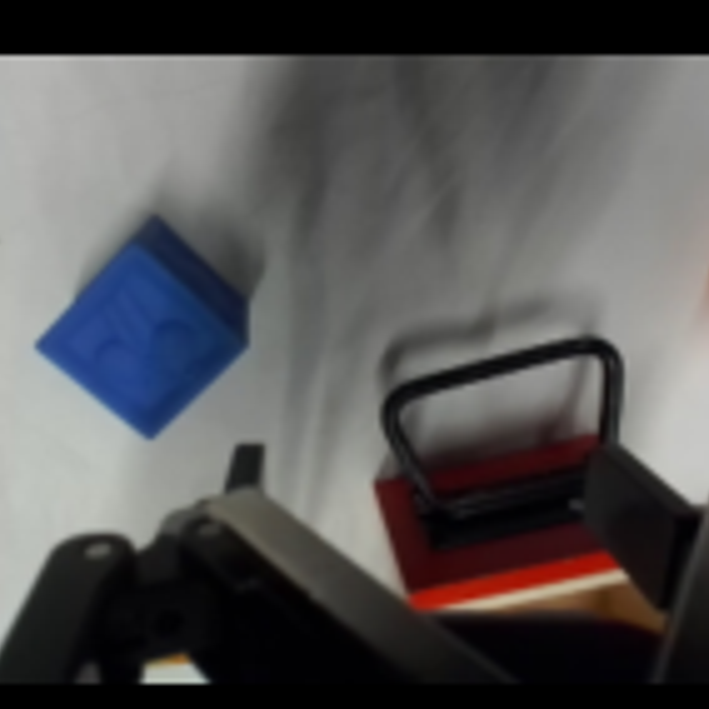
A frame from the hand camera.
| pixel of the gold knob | not in view |
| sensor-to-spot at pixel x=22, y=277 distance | 0.25 meters |
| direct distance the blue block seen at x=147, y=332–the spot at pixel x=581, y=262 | 0.20 meters |
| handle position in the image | x=501, y=411 |
